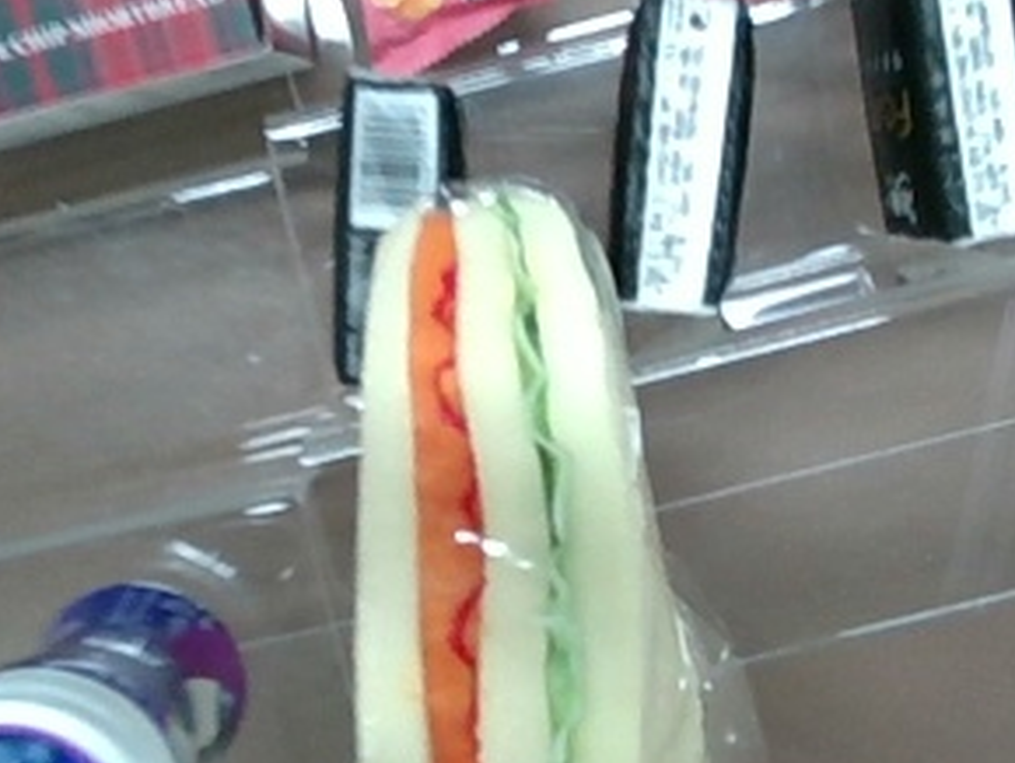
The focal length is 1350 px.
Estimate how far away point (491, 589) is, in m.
0.242
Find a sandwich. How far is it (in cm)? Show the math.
Location: (526, 680)
Edge pixels: (359, 572), (655, 543)
Size in the image = √((655 - 359)² + (572 - 543)²) = 297 px
Actual size ≈ 5.5 cm
Distance = focal length × actual size / size in the image = 1350 × 5.5 / 297 = 25.0 cm
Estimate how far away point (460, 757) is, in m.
0.232
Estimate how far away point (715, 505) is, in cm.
46.5
